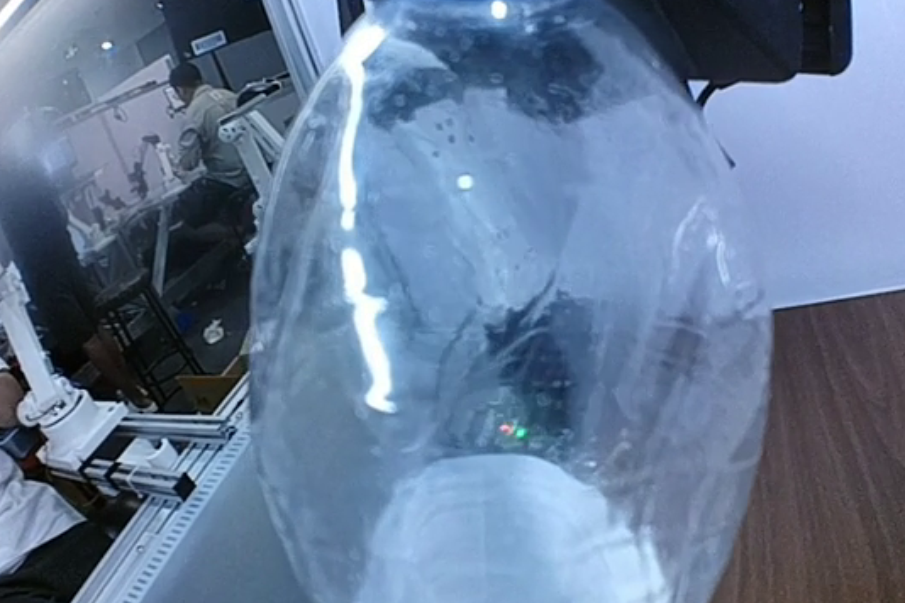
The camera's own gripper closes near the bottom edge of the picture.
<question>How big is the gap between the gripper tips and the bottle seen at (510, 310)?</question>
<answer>6.5 cm</answer>
